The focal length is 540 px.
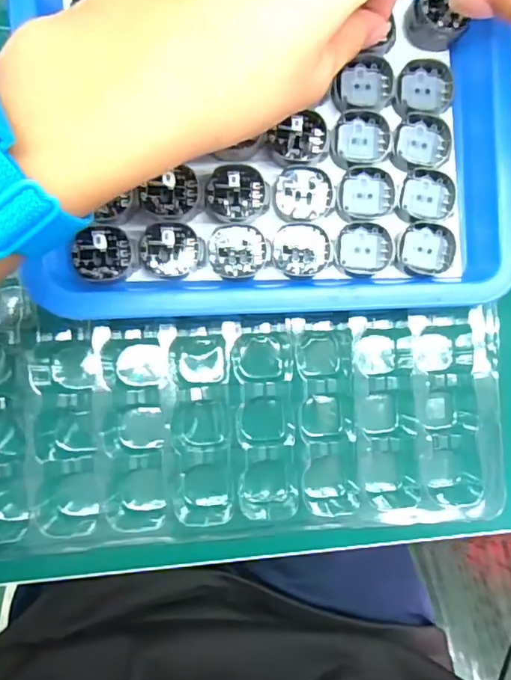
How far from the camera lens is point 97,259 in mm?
250

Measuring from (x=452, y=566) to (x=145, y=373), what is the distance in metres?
0.703

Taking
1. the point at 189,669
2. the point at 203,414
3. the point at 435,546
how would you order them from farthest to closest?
the point at 435,546 → the point at 189,669 → the point at 203,414

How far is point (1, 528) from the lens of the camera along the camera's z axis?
277 millimetres

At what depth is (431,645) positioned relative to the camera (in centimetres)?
35.5

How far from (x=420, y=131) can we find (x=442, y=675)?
1.060ft

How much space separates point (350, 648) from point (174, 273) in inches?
10.01

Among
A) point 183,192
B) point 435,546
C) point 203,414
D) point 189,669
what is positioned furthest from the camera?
point 435,546

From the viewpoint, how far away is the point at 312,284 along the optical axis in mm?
262

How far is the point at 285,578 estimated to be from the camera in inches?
13.96

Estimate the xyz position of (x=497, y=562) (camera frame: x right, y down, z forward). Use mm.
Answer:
(279, 256, 597)

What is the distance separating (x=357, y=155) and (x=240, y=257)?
7.5 cm

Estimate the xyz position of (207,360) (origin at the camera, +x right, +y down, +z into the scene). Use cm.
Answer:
(-2.4, 1.1, 28.9)

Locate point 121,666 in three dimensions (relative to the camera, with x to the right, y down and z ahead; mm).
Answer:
(-79, 194, 325)

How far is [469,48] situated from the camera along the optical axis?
259 mm

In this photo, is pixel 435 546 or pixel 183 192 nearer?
pixel 183 192

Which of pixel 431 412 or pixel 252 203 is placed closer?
pixel 252 203

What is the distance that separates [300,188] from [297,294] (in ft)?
0.163

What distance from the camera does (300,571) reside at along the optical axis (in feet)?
1.162

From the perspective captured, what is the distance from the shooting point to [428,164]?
0.854 feet

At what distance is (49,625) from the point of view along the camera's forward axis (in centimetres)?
37.3

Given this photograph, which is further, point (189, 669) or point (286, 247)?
point (189, 669)

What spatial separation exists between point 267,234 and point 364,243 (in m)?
0.047
